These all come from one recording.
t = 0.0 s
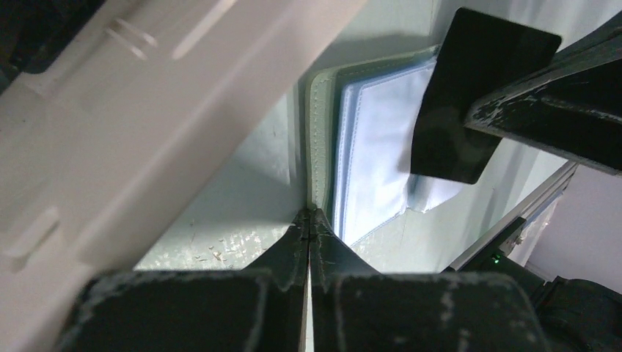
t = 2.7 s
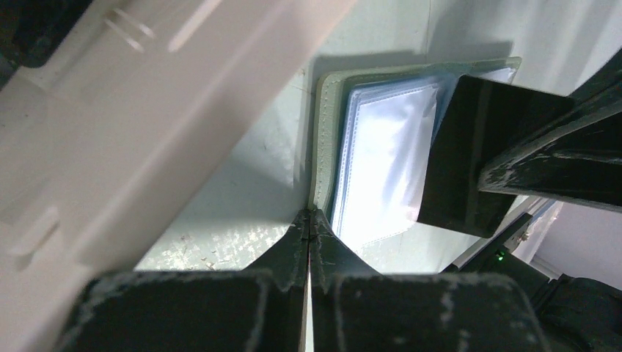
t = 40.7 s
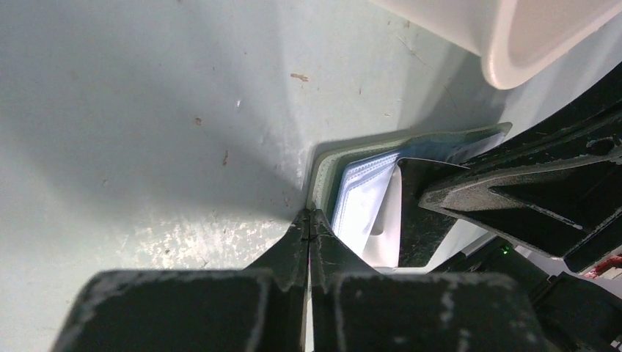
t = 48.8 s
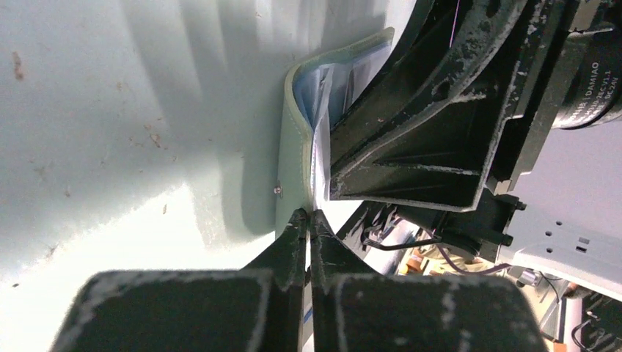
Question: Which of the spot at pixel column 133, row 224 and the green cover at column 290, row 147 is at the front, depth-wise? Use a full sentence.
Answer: In the depth comparison of the spot at pixel column 133, row 224 and the green cover at column 290, row 147, the closer one is the spot at pixel column 133, row 224.

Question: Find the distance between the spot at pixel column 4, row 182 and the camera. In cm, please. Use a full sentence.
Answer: The spot at pixel column 4, row 182 appears at a camera distance of 7.5 cm.

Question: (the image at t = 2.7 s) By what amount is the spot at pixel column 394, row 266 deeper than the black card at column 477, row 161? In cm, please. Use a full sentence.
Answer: Subtracting the depth of the black card at column 477, row 161 from that of the spot at pixel column 394, row 266 gives 8.0 cm.

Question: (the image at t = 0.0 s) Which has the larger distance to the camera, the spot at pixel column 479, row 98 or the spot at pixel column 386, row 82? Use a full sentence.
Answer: Of the spot at pixel column 479, row 98 and the spot at pixel column 386, row 82, the more remote from the camera is the spot at pixel column 479, row 98.

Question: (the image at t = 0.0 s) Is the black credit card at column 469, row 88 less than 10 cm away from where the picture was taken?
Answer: no

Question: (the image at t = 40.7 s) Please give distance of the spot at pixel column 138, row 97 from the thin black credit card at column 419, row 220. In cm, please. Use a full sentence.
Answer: From the spot at pixel column 138, row 97 to the thin black credit card at column 419, row 220 it is 16.6 cm.

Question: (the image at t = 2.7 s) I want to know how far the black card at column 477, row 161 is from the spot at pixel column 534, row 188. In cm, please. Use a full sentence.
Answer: The 3D distance between the black card at column 477, row 161 and the spot at pixel column 534, row 188 comes to 2.9 cm.

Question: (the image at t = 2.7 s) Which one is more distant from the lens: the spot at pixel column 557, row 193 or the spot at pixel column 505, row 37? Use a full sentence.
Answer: As for the spot at pixel column 557, row 193 and the spot at pixel column 505, row 37, the farther away is the spot at pixel column 505, row 37.

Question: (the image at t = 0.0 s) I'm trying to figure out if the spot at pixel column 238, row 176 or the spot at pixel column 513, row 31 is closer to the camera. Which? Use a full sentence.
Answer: Comparing the spot at pixel column 238, row 176 with the spot at pixel column 513, row 31, the nearer to the camera is the spot at pixel column 238, row 176.

